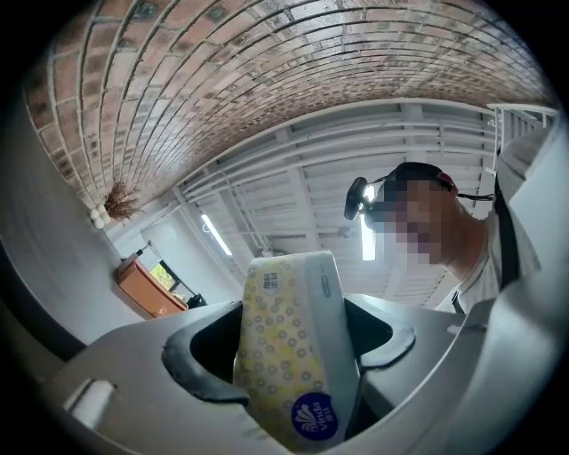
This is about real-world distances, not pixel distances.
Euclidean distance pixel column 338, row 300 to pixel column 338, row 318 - 12 millimeters
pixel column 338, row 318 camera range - 74 millimeters
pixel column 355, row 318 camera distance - 70 millimeters
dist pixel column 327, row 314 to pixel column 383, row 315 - 34 millimeters
